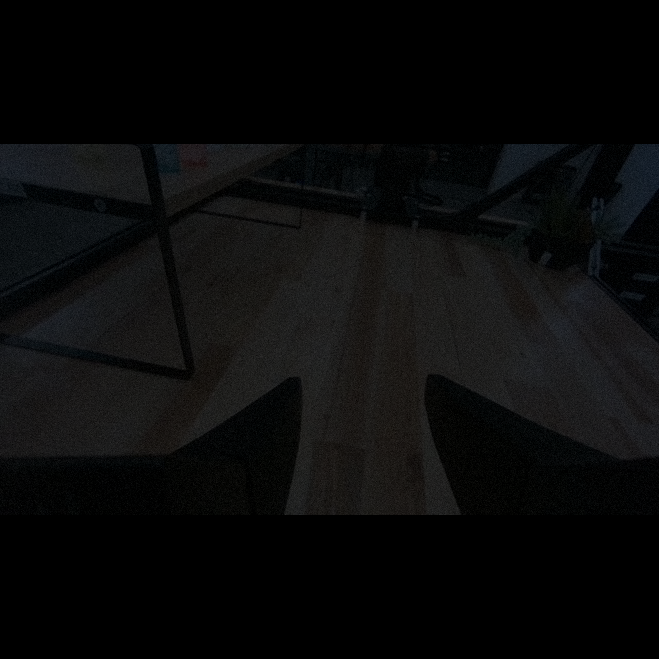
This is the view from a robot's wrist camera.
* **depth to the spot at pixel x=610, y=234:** 56.3 centimeters
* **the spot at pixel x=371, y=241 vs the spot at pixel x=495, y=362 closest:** The spot at pixel x=495, y=362
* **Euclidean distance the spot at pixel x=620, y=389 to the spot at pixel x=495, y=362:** 12.9 centimeters
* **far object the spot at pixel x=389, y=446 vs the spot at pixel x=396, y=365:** The spot at pixel x=396, y=365
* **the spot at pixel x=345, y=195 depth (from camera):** 76.2 centimeters
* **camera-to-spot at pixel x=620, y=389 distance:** 34.4 centimeters
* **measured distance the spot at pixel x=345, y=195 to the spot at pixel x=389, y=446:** 64.6 centimeters
